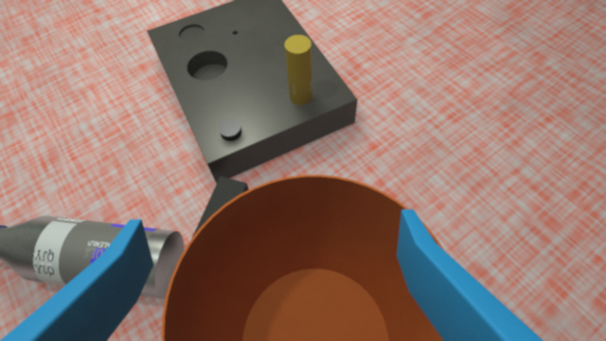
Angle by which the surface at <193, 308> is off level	85°
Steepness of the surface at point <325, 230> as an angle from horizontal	80°
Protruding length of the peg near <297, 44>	70 millimetres
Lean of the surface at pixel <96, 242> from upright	86°
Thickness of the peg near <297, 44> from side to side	24 millimetres
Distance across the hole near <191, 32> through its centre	30 millimetres
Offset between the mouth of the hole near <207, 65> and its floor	21 millimetres
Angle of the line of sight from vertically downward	31°
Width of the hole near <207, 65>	45 millimetres
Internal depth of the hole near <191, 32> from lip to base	4 millimetres
